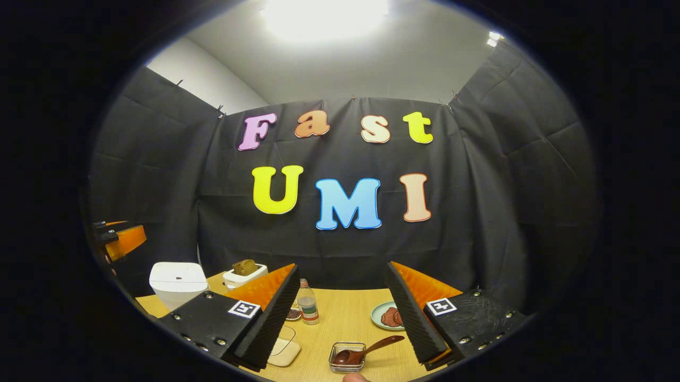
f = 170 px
distance between the bottle at (308, 302) and pixel (354, 118) (cm)	114
the bottle at (308, 302) camera depth (cm)	41
point-to-point distance pixel (424, 303)–pixel (473, 143) (cm)	115
proximity winner pixel (424, 303) vs pixel (338, 192)	pixel (424, 303)
